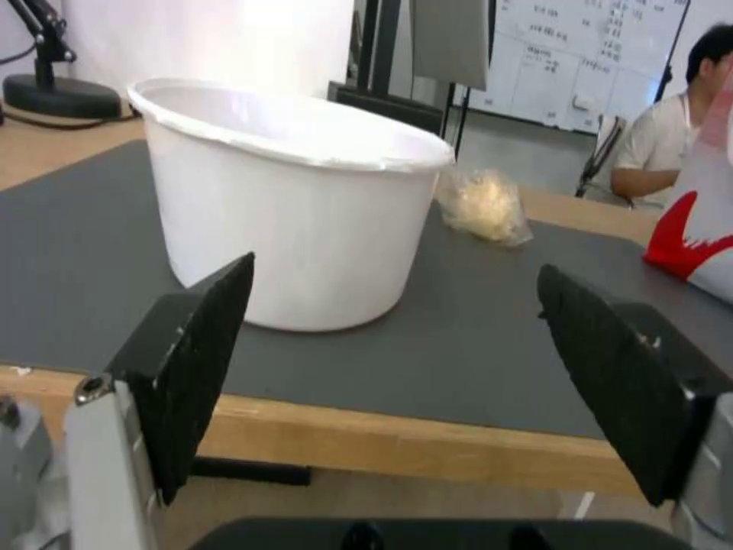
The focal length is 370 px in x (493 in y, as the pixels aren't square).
Of point x=433, y=244 and point x=517, y=81, the camera is closer to point x=433, y=244.
Of point x=479, y=308 and point x=125, y=410, the camera is closer to point x=125, y=410.
Of point x=9, y=202 and point x=165, y=224, the camera is closer to point x=165, y=224.
The direct distance between point x=125, y=410 and point x=479, y=308 works out to 0.281 m.
In camera coordinates, point x=473, y=375 has a depth of 0.240 m.
Between point x=433, y=244 and point x=165, y=224, the distance is 0.264 m.
